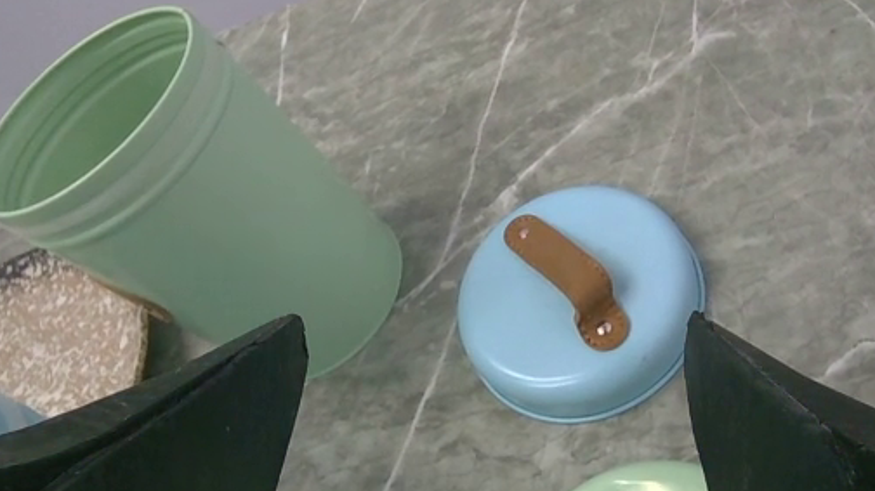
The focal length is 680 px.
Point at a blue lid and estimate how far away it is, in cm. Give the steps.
Pixel: (530, 356)
Edge pixels: (480, 372), (683, 236)
Apparent size = √((683 − 480)² + (372 − 236)²) = 244 px
Physical size ≈ 10.3 cm
Distance = focal length × physical size / apparent size = 680 × 10.3 / 244 = 28.7 cm
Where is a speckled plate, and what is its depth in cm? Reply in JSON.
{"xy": [37, 332], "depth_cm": 44.9}
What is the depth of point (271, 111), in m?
0.291
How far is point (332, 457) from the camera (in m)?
0.320
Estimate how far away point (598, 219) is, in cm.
30.2
